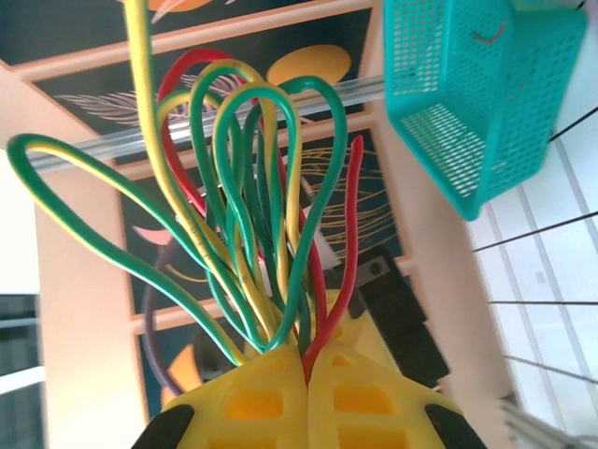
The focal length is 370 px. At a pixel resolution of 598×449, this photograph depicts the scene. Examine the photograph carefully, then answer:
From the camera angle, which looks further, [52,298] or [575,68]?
[52,298]

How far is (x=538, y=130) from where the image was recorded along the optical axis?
42.4cm

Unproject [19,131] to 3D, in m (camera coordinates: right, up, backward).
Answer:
(-0.580, 0.201, -0.757)

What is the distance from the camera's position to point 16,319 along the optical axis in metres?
2.25

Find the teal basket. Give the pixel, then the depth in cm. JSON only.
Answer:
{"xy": [472, 94], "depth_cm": 59.0}

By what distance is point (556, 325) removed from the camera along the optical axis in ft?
1.69

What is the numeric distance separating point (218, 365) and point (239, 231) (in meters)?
0.18

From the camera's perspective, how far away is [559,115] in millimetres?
423

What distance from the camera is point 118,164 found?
0.87 m

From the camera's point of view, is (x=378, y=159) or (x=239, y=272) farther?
(x=378, y=159)

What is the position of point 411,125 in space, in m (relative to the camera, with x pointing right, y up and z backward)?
(0.204, 0.186, -0.666)

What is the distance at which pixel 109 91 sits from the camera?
69.5cm

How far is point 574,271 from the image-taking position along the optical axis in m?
0.46

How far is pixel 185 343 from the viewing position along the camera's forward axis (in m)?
0.78

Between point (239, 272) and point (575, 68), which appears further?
point (575, 68)

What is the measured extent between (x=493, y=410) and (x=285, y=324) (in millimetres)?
836

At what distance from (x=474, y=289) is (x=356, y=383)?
777mm

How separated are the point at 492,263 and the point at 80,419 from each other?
87.0cm

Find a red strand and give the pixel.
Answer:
[351,243]
